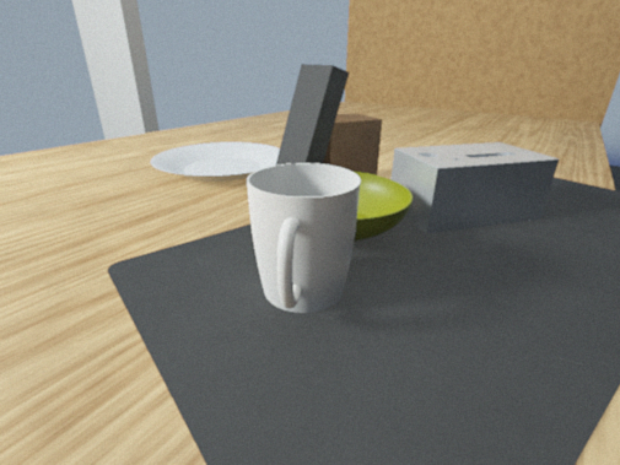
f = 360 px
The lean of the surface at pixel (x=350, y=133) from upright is 0°.
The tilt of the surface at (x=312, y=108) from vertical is 17°.
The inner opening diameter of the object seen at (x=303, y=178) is 8.3 cm.
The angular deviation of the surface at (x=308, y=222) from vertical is 2°.
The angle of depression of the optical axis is 26°.
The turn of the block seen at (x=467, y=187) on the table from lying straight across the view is 16°.
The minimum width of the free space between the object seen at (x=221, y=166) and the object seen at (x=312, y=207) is 24.4 cm.
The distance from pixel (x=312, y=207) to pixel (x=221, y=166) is 46.1 cm.
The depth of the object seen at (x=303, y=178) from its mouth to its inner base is 9.7 cm.
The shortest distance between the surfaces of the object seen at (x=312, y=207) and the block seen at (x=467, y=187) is 13.7 cm.
